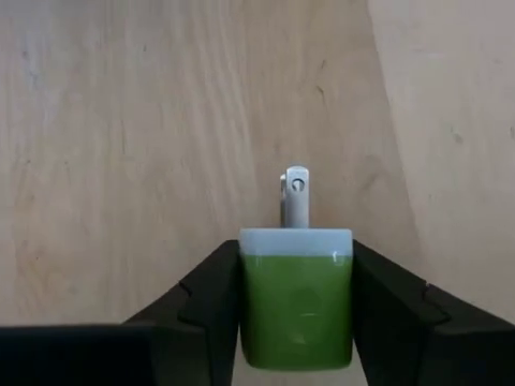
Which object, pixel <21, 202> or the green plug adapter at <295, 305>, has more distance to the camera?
pixel <21, 202>

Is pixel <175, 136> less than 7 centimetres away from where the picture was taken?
nope

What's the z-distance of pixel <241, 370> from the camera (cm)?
roughly 11.2 centimetres

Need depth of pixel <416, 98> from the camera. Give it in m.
roughly 0.117 metres

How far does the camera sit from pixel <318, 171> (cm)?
roughly 11.8 centimetres

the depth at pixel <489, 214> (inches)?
roughly 4.3 inches

